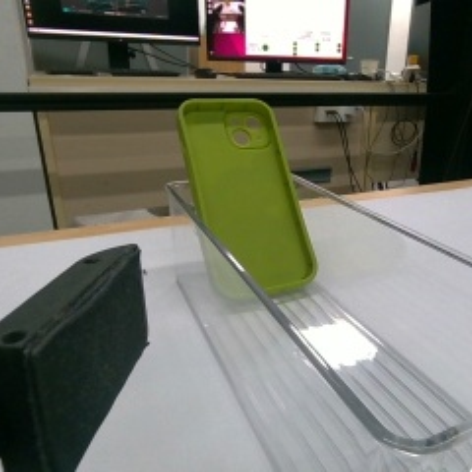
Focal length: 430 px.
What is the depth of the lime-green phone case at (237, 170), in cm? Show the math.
Physical size ≈ 15.2 cm
Endpoints: (217, 98), (272, 291)
Size in pixels = sqrt((272 - 217)^2 + (291 - 98)^2) = 201 px
Depth = focal length * physical size / size in pixels = 430 * 15.2 / 201 = 32.5 cm
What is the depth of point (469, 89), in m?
1.445
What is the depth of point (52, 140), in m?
1.257
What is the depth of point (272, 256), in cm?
30.6
